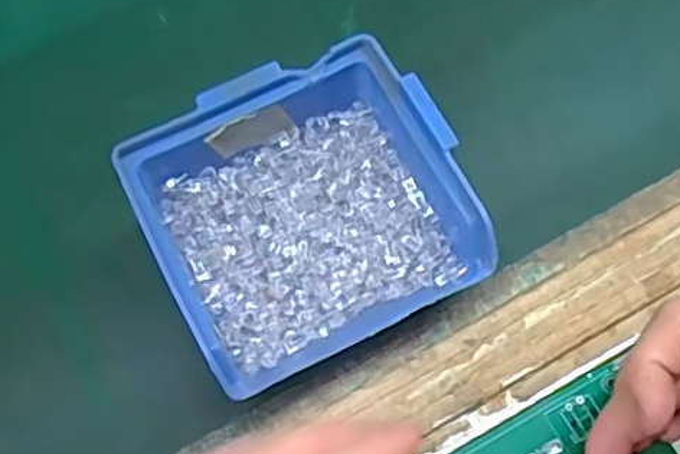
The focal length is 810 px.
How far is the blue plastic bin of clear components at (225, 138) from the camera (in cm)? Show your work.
Edges: (163, 276), (454, 132)
True size ≈ 11.6 cm
Size in pixels = √((454 - 163)² + (276 - 132)²) = 325 px
Depth = focal length × true size / size in pixels = 810 × 11.6 / 325 = 28.9 cm
